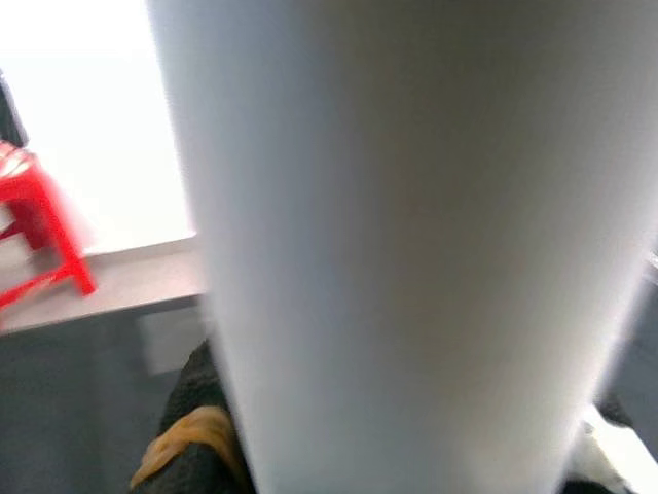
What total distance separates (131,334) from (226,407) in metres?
0.279

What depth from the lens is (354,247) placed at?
0.149ft

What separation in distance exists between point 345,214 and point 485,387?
0.097 feet

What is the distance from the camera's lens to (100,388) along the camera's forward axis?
267mm

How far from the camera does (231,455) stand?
65mm

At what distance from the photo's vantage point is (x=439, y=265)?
4.5 cm

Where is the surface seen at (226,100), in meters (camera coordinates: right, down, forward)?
(-0.011, -0.015, 0.042)

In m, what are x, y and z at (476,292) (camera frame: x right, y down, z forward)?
(0.016, 0.006, 0.046)

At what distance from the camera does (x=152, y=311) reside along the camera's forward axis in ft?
1.085

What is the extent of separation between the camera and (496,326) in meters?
0.048

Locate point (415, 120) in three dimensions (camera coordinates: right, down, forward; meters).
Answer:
(0.008, -0.012, 0.039)

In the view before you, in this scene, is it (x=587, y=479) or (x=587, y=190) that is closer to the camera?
(x=587, y=190)

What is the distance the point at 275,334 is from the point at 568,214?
0.123ft

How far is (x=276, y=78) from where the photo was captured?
0.040 meters

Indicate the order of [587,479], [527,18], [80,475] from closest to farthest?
[527,18]
[587,479]
[80,475]

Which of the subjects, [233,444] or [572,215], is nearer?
[572,215]

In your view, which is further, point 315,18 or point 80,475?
point 80,475

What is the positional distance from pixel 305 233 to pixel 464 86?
22 mm

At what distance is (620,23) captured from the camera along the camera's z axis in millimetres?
36

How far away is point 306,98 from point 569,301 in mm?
38

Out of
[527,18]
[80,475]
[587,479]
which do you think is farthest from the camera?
[80,475]

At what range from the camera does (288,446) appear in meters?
0.063
